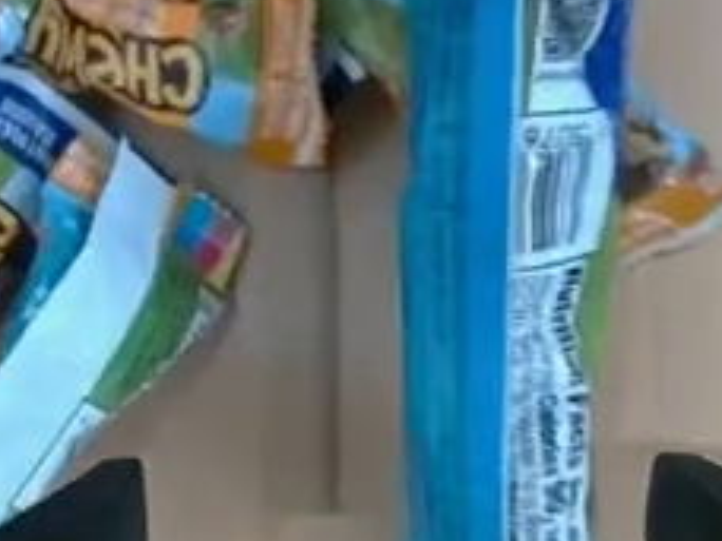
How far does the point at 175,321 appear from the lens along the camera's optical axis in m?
0.160

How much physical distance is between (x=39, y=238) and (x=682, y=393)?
10.7cm

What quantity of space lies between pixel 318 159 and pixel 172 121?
0.077ft

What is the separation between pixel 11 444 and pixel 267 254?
53mm

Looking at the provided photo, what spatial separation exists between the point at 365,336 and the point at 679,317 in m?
0.052

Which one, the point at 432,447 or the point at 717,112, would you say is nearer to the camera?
the point at 432,447

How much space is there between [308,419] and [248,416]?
0.034 feet

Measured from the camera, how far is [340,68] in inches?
6.03

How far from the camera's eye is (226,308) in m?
0.176

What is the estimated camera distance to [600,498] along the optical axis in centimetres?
17.2

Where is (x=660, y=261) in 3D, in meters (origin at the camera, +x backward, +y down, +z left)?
(-0.173, -0.001, -0.049)

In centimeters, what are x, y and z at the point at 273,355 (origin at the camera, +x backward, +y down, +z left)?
(-17.5, 1.5, 1.5)

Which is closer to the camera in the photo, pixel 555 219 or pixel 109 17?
pixel 555 219

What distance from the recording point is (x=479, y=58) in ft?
0.403

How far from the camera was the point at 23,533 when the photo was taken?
0.266 ft

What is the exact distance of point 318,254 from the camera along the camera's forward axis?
0.576 feet

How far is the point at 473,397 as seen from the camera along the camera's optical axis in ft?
0.439

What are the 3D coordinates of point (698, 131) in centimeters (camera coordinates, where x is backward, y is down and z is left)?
(-17.3, -2.3, -5.5)

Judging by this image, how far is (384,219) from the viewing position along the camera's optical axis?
175 millimetres

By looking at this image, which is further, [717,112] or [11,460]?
[717,112]

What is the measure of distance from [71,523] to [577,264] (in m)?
0.077
